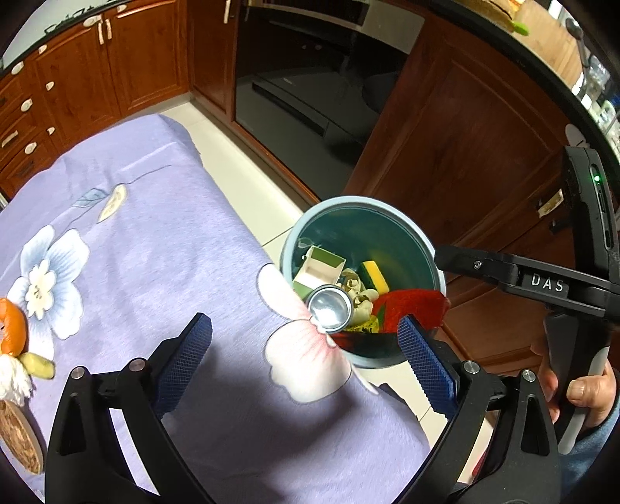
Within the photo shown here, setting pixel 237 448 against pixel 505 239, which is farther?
pixel 505 239

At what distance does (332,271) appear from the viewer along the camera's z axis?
14.93 inches

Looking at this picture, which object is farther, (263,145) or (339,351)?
(263,145)

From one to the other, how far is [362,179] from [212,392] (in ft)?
1.77

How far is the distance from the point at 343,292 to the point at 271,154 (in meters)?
0.69

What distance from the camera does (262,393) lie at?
0.15 meters

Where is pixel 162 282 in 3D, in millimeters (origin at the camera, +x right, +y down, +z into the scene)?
(-117, 25, 173)

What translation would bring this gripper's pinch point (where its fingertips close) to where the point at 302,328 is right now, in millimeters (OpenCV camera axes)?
(0, 25, 49)

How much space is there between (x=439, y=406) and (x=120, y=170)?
348 mm

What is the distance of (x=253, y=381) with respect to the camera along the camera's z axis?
0.505ft

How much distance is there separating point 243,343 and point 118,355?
110 mm

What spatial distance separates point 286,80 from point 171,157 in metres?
0.47

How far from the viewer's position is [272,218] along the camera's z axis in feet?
2.65

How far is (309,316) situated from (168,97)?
1.37 metres

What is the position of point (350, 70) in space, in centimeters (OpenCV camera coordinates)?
(9.8, -38.0, 38.6)

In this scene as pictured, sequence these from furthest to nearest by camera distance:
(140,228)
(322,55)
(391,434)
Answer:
1. (322,55)
2. (140,228)
3. (391,434)

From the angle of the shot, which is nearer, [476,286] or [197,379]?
[197,379]

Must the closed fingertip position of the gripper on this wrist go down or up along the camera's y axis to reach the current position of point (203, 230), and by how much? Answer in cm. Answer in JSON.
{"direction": "up", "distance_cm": 5.4}

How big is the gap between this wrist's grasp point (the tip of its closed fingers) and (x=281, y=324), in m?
0.06

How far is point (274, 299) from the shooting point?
18.6cm

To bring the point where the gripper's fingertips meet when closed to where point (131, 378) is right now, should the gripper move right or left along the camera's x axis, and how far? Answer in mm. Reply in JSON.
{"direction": "left", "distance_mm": 57}

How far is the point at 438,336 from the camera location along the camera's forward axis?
609 millimetres

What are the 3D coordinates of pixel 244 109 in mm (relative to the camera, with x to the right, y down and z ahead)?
(-222, -538, 765)

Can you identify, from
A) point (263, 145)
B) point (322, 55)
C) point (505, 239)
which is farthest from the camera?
point (263, 145)

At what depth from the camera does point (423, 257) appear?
0.33 meters

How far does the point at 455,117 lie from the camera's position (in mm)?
296

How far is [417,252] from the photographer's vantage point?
1.114 feet
